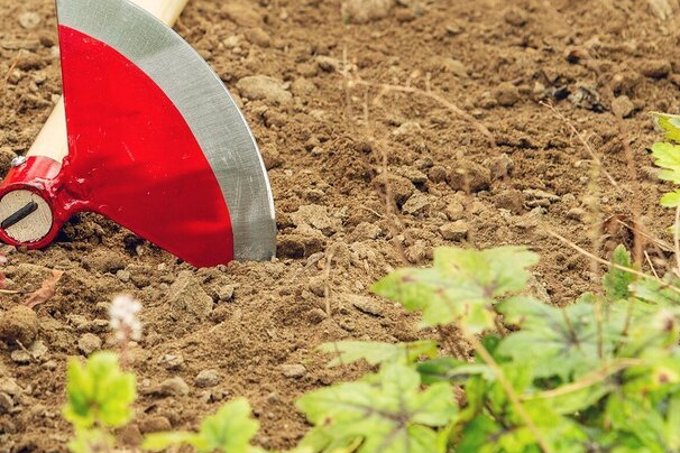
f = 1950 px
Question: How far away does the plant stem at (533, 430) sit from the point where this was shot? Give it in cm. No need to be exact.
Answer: It's roughly 81 cm from the lens.

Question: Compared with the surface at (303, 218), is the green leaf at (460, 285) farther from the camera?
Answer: no

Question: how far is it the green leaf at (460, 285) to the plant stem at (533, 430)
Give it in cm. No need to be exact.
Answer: Roughly 7 cm in a straight line.

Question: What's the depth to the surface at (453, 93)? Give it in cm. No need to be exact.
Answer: Estimated at 112 cm.

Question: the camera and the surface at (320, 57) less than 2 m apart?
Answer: yes

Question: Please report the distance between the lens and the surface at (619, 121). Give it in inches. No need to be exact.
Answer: 43 in or so.

